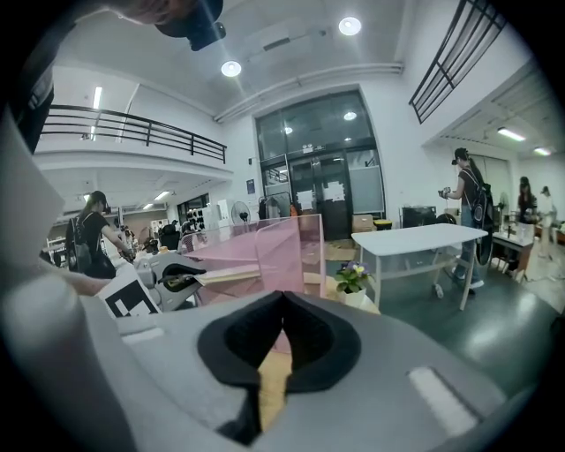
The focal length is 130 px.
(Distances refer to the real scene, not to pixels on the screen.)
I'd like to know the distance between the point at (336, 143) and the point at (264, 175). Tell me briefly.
2.26 meters
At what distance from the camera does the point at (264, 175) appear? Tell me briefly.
Maybe 3.92 meters.
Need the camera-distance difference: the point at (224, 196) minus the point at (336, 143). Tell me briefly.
Roughly 1.22 meters.
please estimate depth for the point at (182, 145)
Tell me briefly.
I'd estimate 2.60 meters.
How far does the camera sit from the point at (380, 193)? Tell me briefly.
Roughly 2.91 meters.
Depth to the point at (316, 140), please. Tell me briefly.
Somewhere near 3.25 meters.
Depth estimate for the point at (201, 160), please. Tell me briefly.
Looks like 2.94 meters.
